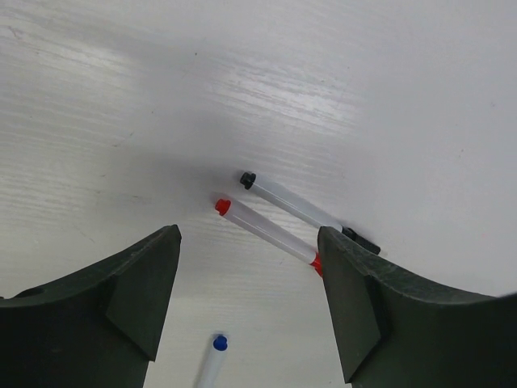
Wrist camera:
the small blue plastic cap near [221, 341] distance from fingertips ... 0.10m.
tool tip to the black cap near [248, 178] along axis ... 0.03m.
